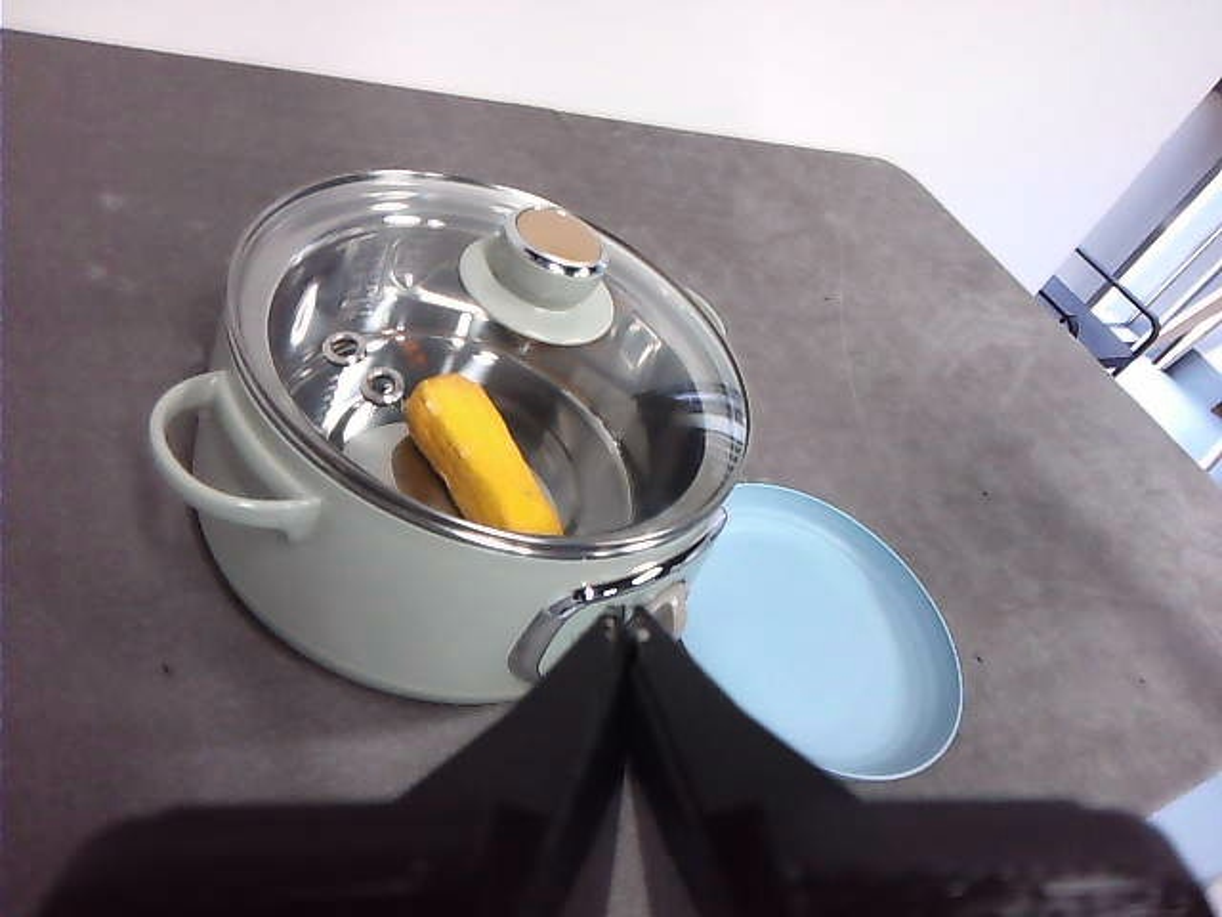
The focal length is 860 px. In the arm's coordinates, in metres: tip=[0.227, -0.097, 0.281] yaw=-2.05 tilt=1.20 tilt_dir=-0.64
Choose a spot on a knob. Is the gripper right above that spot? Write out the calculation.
Knob: pixel (541, 251)
Where the gripper would land: below the image
Offset right in the image: about -0.006 m
Offset up in the image: about 0.232 m
Image right, in the arm's axes = (cos(yaw), sin(yaw)) = (cos(-2.05), sin(-2.05)) = (-0.461, -0.887)
Image up, in the arm's axes = (-sin(yaw), cos(yaw)) = (0.887, -0.461)
Move = offset right * image right + offset up * image up = -0.006 * (-0.461, -0.887) + 0.232 * (0.887, -0.461) = (0.209, -0.102) m
New position = tip + move = (0.227, -0.097) + (0.209, -0.102) = (0.436, -0.199) m
Length of the move = sqrt(0.209^2 + (-0.102)^2) = 0.233 m
Lined up (within 0.02 m)? 0.233 >= 0.02, so no
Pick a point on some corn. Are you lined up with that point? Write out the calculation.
Corn: pixel (482, 453)
Where the gripper would land: below the image
Offset right in the image: about -0.002 m
Offset up in the image: about 0.219 m
Image right, in the arm's axes = (cos(yaw), sin(yaw)) = (cos(-2.05), sin(-2.05)) = (-0.461, -0.887)
Image up, in the arm's axes = (-sin(yaw), cos(yaw)) = (0.887, -0.461)
Move = offset right * image right + offset up * image up = -0.002 * (-0.461, -0.887) + 0.219 * (0.887, -0.461) = (0.195, -0.099) m
New position = tip + move = (0.227, -0.097) + (0.195, -0.099) = (0.422, -0.196) m
Length of the move = sqrt(0.195^2 + (-0.099)^2) = 0.219 m
Lined up (within 0.02 m)? 0.219 >= 0.02, so no
